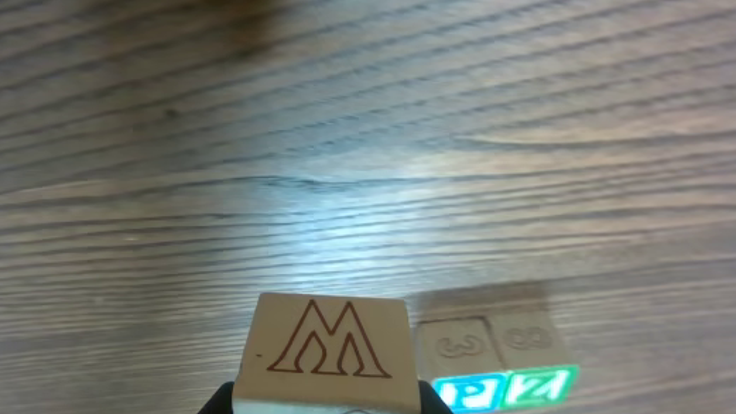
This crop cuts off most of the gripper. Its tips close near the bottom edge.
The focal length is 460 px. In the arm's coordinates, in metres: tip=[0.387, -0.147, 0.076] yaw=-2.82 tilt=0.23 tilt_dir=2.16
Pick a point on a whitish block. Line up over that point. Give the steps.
Whitish block: pixel (324, 396)
Going straight down, the gripper lands at: (310, 406)
Offset right in the image ≈ 0.002 m
Offset up in the image ≈ 0.018 m
Image right, in the arm's axes = (cos(yaw), sin(yaw)) = (cos(-2.82), sin(-2.82)) = (-0.949, -0.316)
Image up, in the arm's axes = (-sin(yaw), cos(yaw)) = (0.316, -0.949)
Move = offset right · image right + offset up · image up = 0.002 · (-0.949, -0.316) + 0.018 · (0.316, -0.949) = (0.004, -0.018) m
New position = tip + move = (0.387, -0.147) + (0.004, -0.018) = (0.391, -0.165) m
Length of the move = √(0.004² + (-0.018)²) = 0.018 m
Lined up before moving (within 0.02 m)? 0.018 < 0.02, so yes
